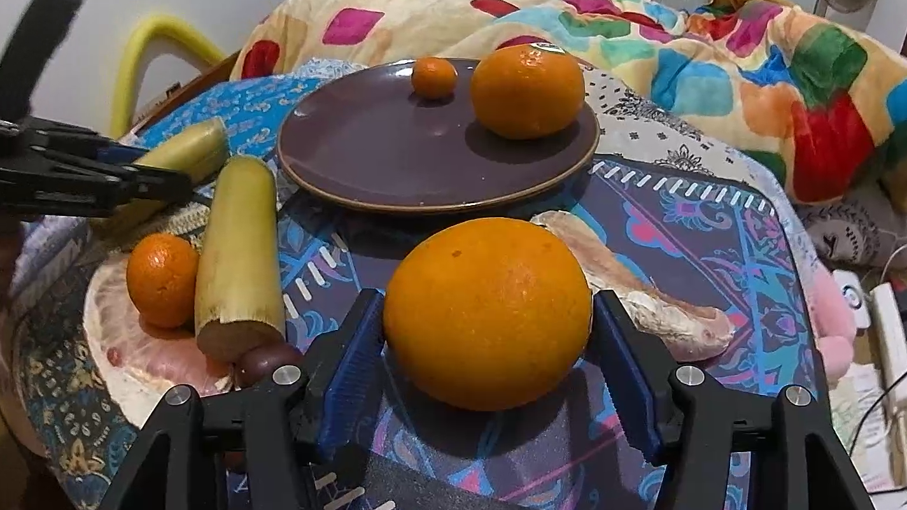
If the arm on the image's left takes whichever of the two is further left, which does it take, the large orange located at (487,309) or the mandarin located at (161,272)?
the mandarin
To tow the large orange located at (487,309) over to the mandarin located at (161,272), which way should the robot drag it, left or right?
left
